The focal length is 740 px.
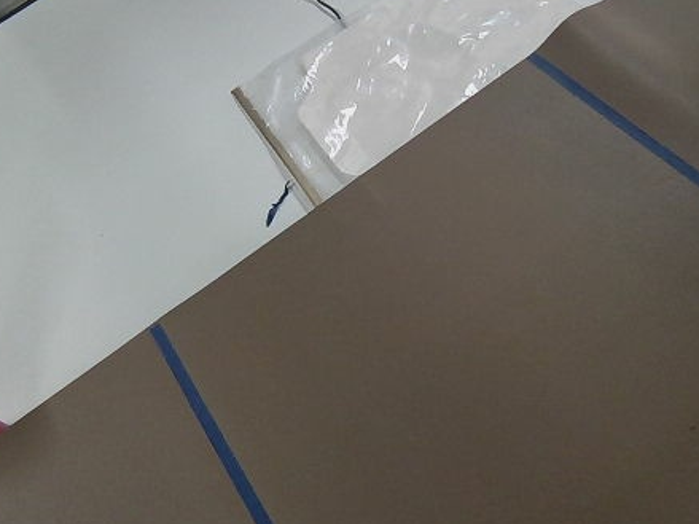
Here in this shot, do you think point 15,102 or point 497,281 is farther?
point 15,102

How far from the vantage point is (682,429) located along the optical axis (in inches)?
18.33

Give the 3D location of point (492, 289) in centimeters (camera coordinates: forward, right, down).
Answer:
(55.0, 10.7, 2.0)

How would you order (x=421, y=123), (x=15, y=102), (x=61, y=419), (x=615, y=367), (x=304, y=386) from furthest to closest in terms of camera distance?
(x=15, y=102) → (x=421, y=123) → (x=61, y=419) → (x=304, y=386) → (x=615, y=367)

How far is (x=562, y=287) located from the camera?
536 millimetres

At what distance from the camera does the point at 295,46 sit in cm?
89.3

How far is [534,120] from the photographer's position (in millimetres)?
617

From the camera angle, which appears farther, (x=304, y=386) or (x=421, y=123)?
(x=421, y=123)

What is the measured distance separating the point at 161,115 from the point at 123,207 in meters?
0.132

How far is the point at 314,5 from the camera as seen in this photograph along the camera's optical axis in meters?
0.922

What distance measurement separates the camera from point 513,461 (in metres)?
0.485

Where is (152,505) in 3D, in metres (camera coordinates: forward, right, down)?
(0.538, -0.140, 0.173)

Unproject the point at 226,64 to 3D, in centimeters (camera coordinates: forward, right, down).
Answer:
(90.8, -15.0, -24.2)

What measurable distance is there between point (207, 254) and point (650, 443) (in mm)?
468

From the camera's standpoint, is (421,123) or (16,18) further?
(16,18)

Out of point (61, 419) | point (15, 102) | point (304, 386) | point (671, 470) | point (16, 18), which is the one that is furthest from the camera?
point (16, 18)

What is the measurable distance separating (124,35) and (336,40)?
305 millimetres

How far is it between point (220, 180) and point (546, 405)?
0.459 meters

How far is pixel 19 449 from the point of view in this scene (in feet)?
1.936

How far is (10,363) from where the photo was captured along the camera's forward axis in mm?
763

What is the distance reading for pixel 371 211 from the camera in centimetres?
61.5

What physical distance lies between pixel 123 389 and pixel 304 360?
14.9 centimetres

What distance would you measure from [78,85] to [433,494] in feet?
2.386
